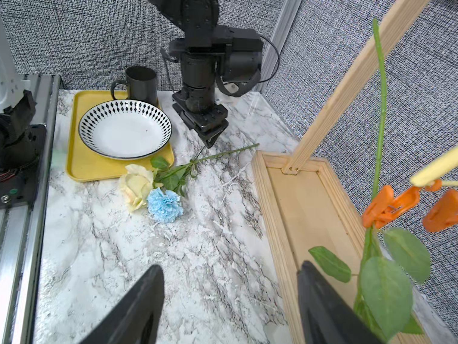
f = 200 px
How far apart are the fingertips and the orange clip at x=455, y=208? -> about 22 cm
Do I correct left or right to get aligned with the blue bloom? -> left
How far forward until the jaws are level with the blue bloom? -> about 25 cm
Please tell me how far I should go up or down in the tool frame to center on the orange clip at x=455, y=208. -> down 3 cm
